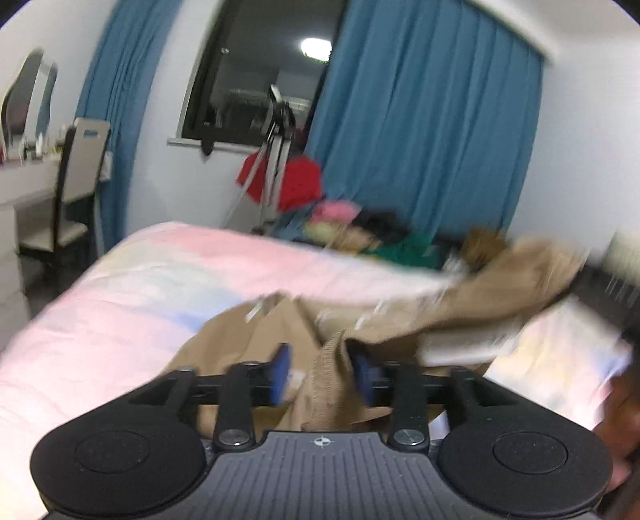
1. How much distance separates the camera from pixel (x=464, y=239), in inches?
72.4 in
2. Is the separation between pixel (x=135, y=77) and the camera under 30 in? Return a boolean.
False
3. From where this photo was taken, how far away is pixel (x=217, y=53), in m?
1.350 m
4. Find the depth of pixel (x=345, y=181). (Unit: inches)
63.7 in
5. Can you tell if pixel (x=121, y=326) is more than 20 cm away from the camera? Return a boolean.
True
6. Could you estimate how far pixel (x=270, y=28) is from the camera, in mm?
1340 mm
